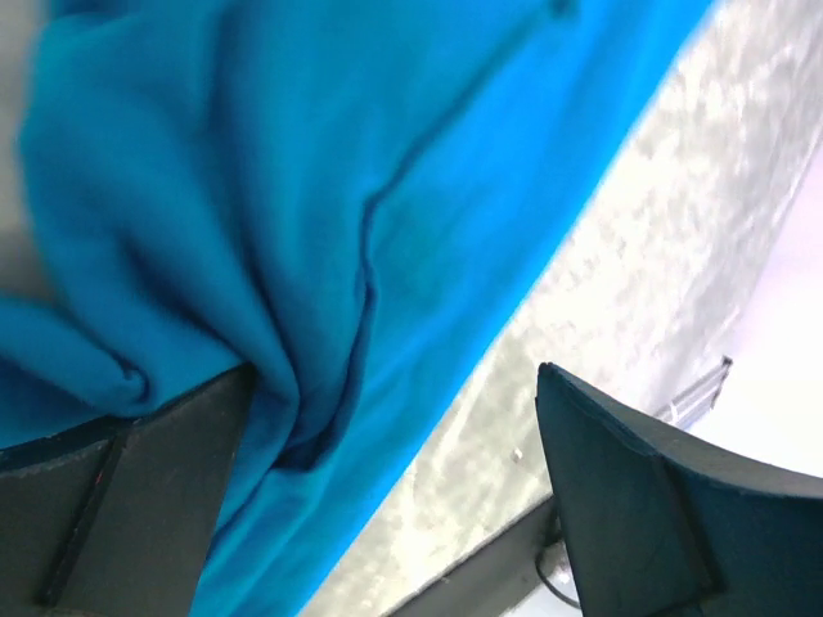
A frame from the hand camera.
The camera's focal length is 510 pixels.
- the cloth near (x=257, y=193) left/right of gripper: left
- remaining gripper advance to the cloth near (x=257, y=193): 1.8 centimeters
